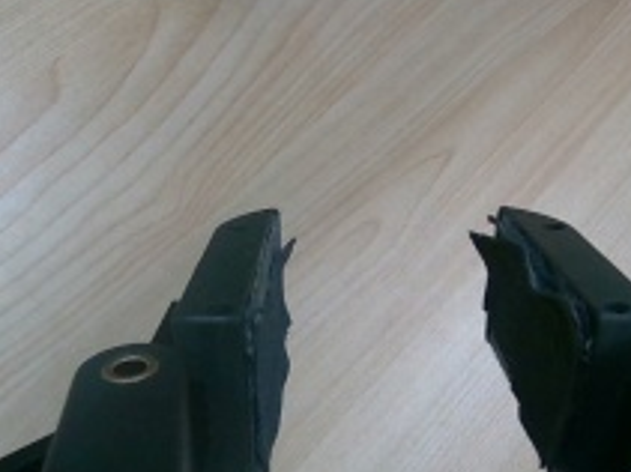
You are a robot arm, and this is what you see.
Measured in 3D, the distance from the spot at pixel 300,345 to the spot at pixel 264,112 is 9.6 cm.
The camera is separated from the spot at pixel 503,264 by 10.4 cm.
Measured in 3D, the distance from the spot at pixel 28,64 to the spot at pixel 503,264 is 21.6 cm.
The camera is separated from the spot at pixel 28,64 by 25.3 cm.
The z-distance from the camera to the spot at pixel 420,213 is 27.1 cm.
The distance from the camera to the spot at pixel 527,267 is 9.4 cm.
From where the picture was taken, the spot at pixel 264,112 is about 26.9 cm away.
